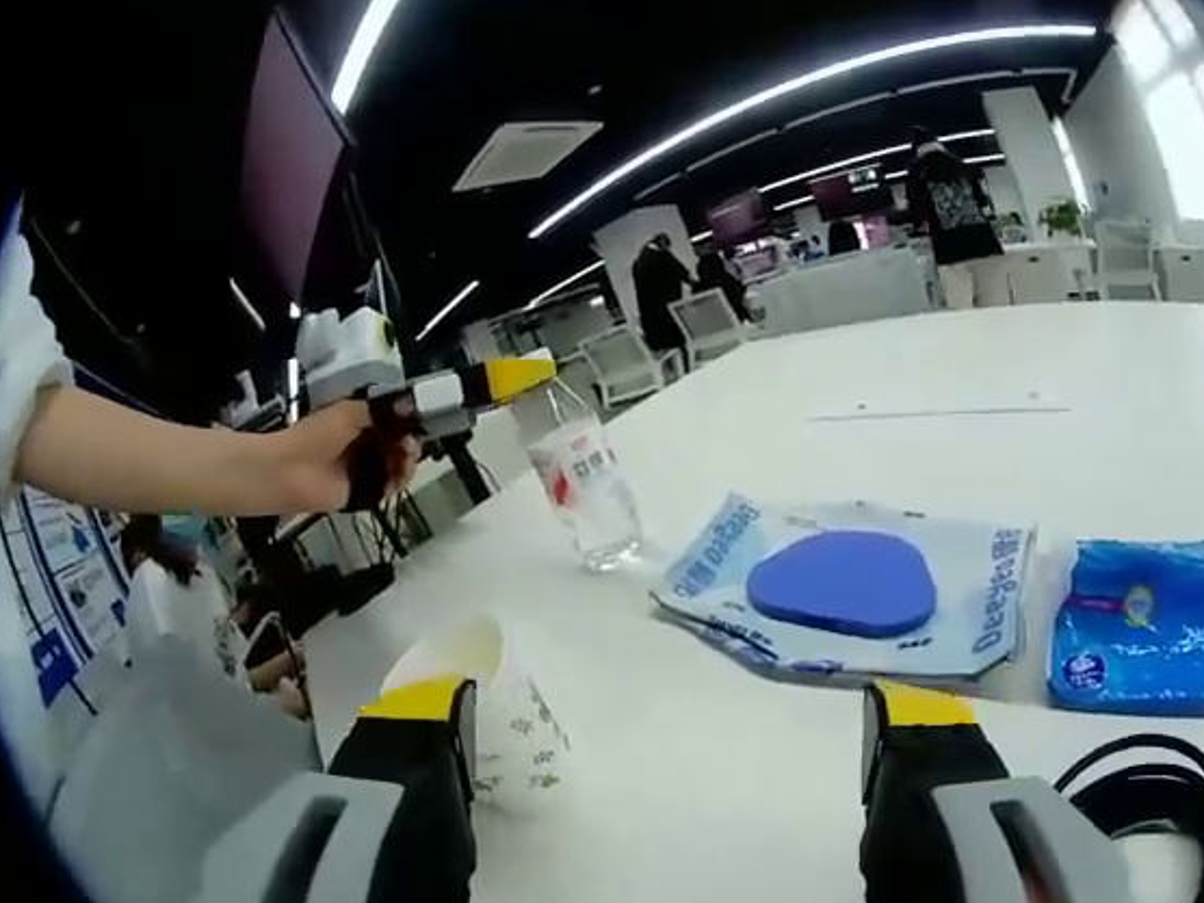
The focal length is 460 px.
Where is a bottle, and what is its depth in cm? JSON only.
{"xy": [564, 436], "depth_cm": 31.7}
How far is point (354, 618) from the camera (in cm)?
45.5
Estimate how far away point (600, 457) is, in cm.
33.0
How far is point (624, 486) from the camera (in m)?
0.347
